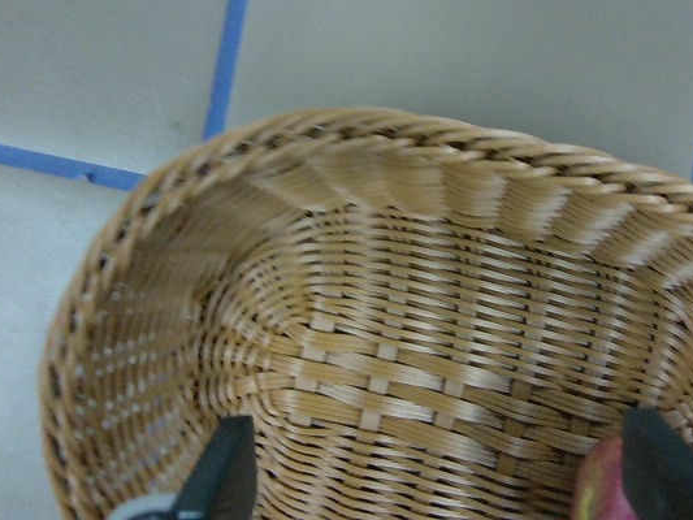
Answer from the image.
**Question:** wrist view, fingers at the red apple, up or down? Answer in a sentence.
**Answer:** Camera frame says down.

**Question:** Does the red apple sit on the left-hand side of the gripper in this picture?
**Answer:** No

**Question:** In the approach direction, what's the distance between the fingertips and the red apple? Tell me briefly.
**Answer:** About 6.3 cm along the axis.

